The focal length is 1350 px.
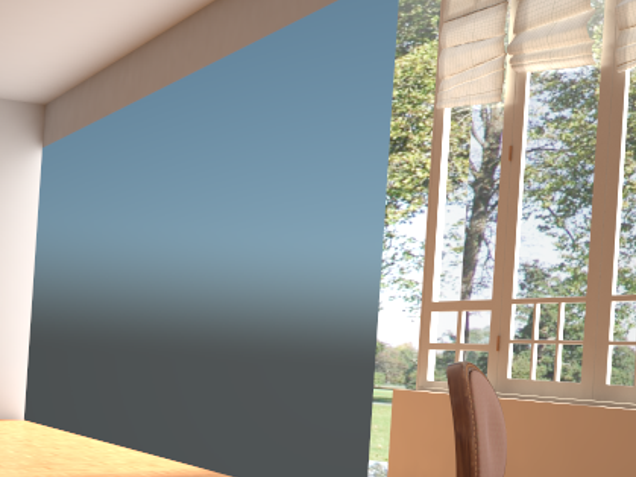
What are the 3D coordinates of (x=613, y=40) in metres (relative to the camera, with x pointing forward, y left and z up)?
(6.40, -1.39, 0.93)

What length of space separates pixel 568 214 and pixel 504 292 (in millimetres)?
631

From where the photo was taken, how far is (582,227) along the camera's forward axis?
6.47 meters

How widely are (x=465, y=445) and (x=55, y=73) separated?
12.9m

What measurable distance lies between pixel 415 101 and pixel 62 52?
3700 millimetres

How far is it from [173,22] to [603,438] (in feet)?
25.8

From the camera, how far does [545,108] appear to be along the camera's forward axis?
6.87 metres

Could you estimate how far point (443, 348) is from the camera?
7.52 meters

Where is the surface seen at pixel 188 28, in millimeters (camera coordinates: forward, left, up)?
(12445, 1164, 1889)

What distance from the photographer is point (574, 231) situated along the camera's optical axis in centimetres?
653

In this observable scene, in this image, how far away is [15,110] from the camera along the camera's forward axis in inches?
678

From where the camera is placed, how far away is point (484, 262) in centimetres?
724

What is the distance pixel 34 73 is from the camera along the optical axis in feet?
50.8

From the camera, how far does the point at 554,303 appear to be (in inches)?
260

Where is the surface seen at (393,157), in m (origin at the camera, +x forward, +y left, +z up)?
(14.17, -0.80, 0.84)

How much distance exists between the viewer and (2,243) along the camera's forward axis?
55.9 feet

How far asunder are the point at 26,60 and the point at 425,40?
14.1ft
